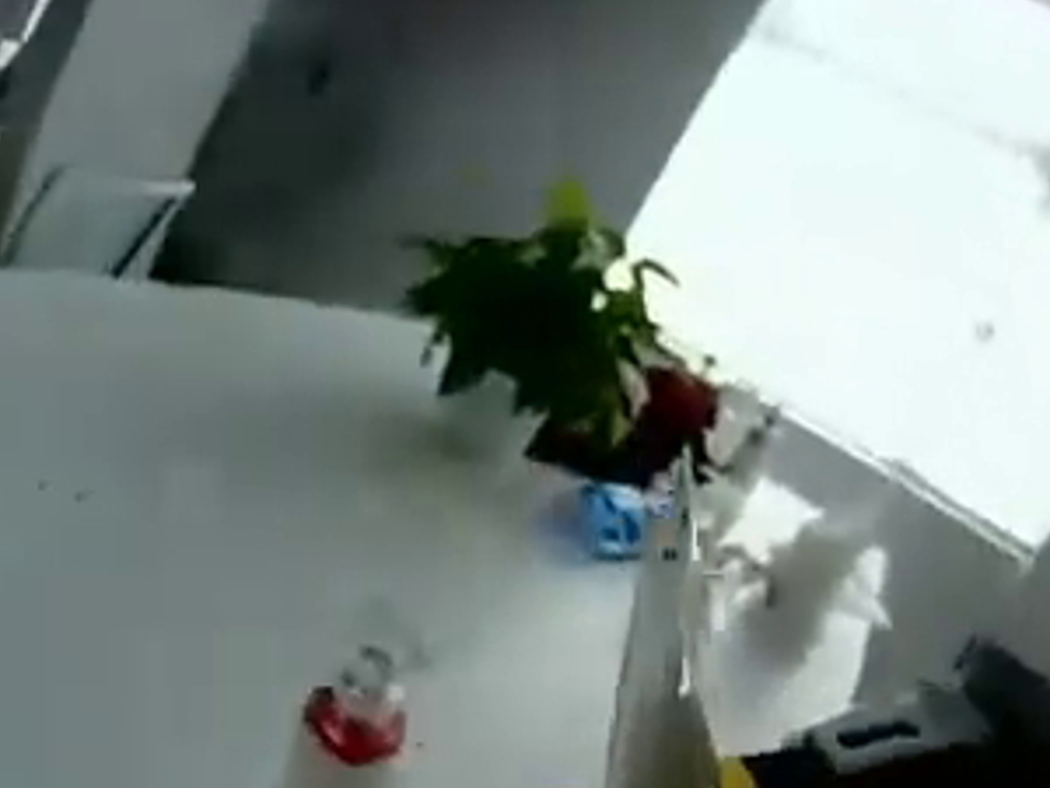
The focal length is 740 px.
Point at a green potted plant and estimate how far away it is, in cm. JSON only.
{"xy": [544, 323], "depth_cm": 92.7}
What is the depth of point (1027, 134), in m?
1.903
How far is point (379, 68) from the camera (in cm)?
252.7
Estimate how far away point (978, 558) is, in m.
2.057
